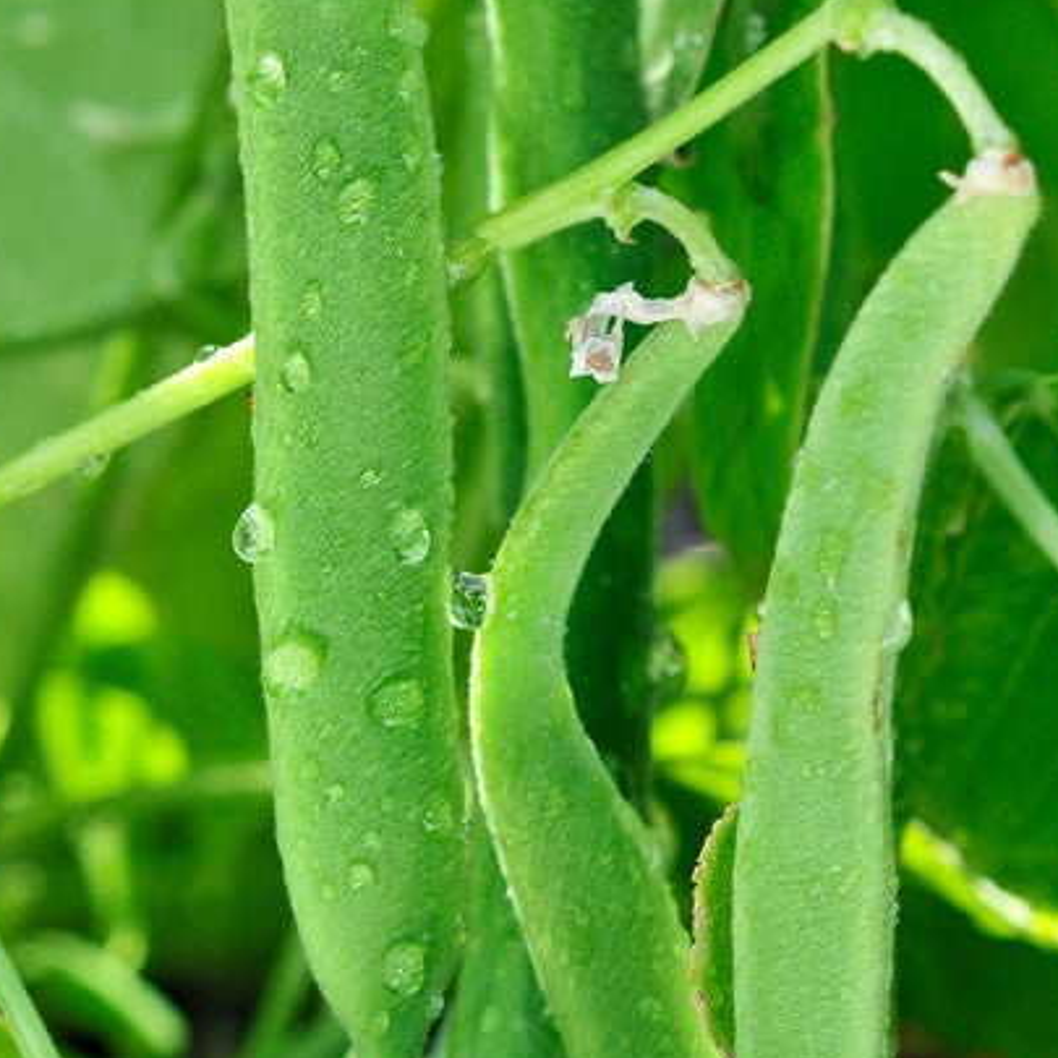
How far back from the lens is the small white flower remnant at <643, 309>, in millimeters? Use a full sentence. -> From the lens, the small white flower remnant at <643, 309> is about 266 millimeters away.
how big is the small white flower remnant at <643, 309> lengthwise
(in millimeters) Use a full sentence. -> Measured end to end, the small white flower remnant at <643, 309> is approximately 12 millimeters.
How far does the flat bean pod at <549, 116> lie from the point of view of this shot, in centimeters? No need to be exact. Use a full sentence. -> The flat bean pod at <549, 116> sits 29 centimeters from the camera.
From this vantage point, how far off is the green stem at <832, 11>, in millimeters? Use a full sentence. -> The green stem at <832, 11> appears at a camera distance of 262 millimeters.
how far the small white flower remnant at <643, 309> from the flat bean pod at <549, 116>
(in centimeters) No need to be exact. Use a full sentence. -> Taking depth into account, the small white flower remnant at <643, 309> and the flat bean pod at <549, 116> are 3 centimeters apart.
